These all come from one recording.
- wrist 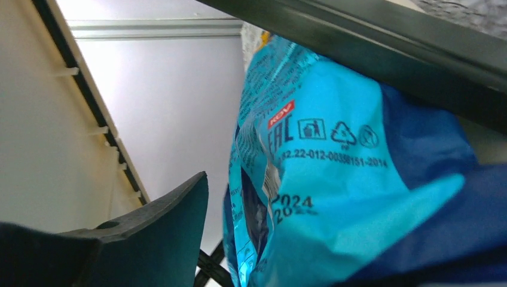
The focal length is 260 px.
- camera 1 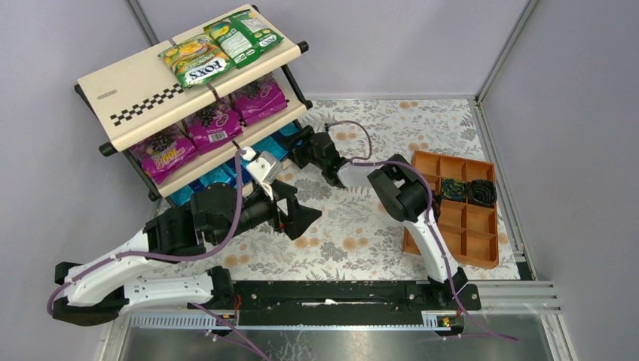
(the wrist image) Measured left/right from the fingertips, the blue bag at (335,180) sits 21 mm to the right.
